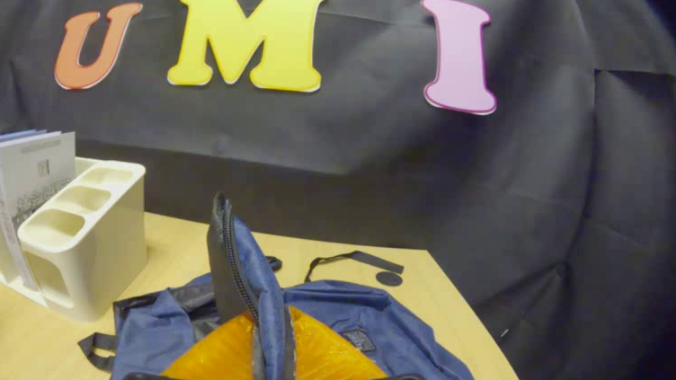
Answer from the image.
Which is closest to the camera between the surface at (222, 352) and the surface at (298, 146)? the surface at (222, 352)
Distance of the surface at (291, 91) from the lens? roughly 0.598 meters
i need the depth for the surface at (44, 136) roughly 0.266 meters
